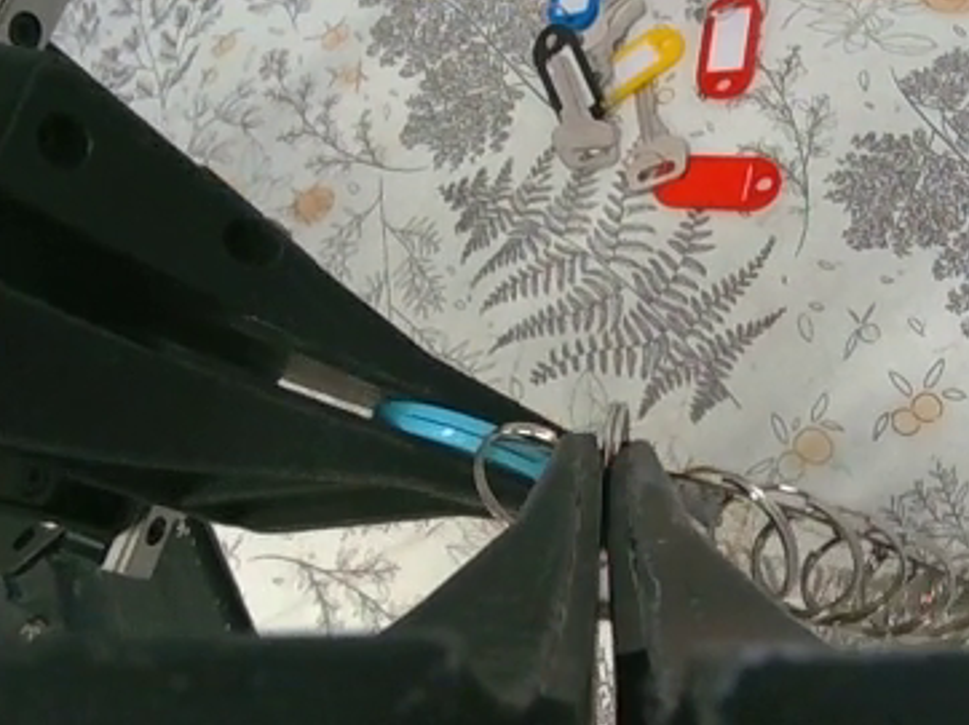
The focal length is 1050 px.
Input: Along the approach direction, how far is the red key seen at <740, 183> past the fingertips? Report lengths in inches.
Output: 8.0 in
